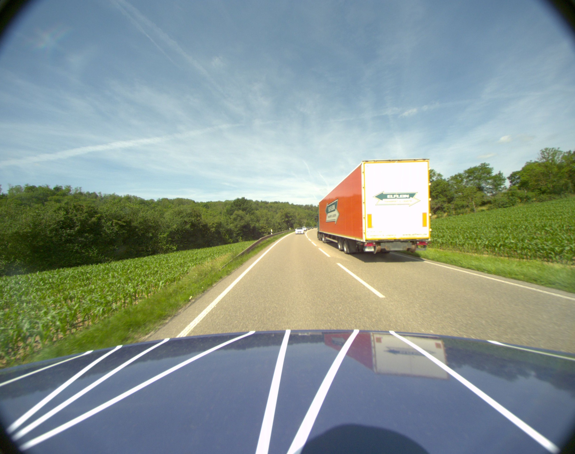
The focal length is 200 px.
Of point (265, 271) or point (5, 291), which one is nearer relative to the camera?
point (265, 271)

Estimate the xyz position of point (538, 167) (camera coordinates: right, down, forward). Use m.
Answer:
(63.98, -15.69, 51.76)

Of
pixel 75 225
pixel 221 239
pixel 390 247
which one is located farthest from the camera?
pixel 221 239

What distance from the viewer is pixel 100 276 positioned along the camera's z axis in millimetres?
13388

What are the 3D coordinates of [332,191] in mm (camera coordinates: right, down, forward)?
(2948, -2552, 13629)

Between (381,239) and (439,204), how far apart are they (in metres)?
2.01

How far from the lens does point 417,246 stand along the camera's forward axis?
6.14 meters

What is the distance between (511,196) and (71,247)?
93.6 meters

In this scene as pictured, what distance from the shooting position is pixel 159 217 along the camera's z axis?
3844 cm

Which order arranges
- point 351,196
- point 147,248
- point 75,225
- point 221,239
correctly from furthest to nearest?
point 221,239, point 147,248, point 75,225, point 351,196

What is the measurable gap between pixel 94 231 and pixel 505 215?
214 feet

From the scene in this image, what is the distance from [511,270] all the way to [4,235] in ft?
136

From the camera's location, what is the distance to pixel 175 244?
41600mm

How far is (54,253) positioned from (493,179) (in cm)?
10782

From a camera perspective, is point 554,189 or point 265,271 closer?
point 265,271

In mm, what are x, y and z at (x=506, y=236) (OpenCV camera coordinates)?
(15480, 492, 14322)

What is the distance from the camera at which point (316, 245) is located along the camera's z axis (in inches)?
674

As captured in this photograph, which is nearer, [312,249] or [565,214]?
[312,249]

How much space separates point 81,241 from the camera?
2781cm

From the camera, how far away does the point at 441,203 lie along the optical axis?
605cm

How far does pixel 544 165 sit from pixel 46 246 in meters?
105

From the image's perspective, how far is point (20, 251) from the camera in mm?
23292

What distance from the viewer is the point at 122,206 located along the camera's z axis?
3301 cm
